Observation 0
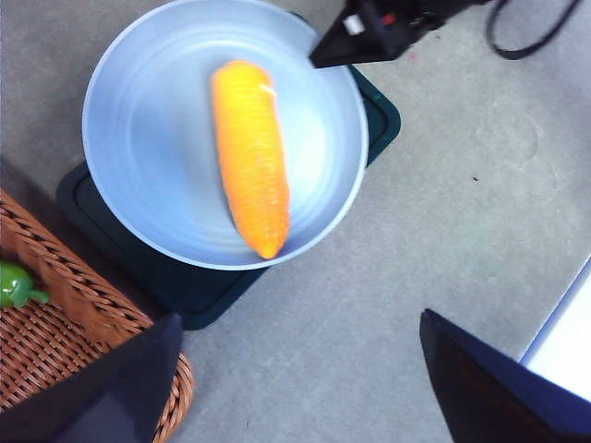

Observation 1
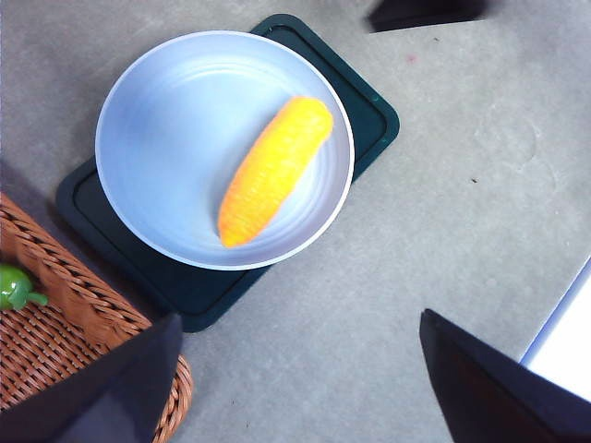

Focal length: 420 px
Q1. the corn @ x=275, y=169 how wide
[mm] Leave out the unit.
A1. 46

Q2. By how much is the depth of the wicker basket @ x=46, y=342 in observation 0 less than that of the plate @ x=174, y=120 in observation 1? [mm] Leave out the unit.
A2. 61

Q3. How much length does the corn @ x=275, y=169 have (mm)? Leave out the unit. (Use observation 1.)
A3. 138

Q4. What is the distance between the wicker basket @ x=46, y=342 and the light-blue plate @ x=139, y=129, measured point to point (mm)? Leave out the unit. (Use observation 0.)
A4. 169

